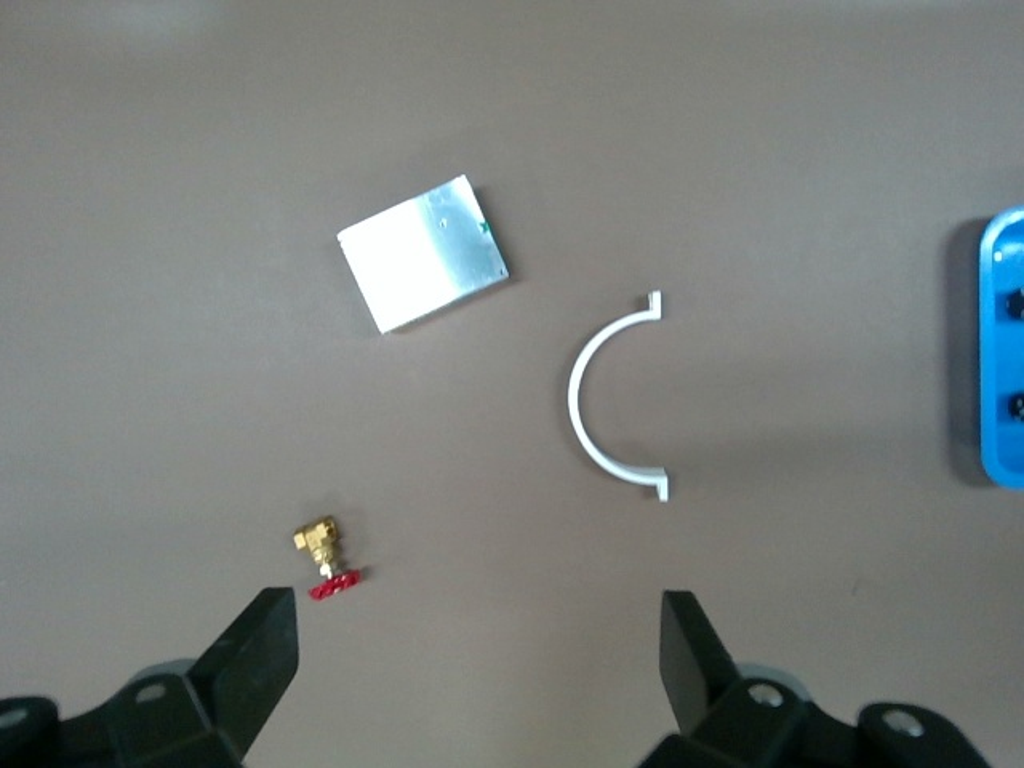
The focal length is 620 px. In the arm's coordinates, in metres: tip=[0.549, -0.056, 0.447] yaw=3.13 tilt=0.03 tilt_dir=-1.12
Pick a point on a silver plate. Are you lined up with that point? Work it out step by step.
Silver plate: at (421, 255)
Going straight down, the gripper lands at: (514, 426)
Offset right in the image ~ -0.081 m
Offset up in the image ~ 0.163 m
Image right, in the arm's axes = (cos(yaw), sin(yaw)) = (cos(3.13), sin(3.13)) = (-1.000, 0.012)
Image up, in the arm's axes = (-sin(yaw), cos(yaw)) = (-0.012, -1.000)
Move = offset right * image right + offset up * image up = -0.081 * (-1.000, 0.012) + 0.163 * (-0.012, -1.000) = (0.079, -0.164) m
Goal = tip + move = (0.549, -0.056) + (0.079, -0.164) = (0.628, -0.220) m
Distance to move = sqrt(0.079**2 + (-0.164)**2) = 0.182 m
Lined up (within 0.02 m)? 0.182 >= 0.02, so no
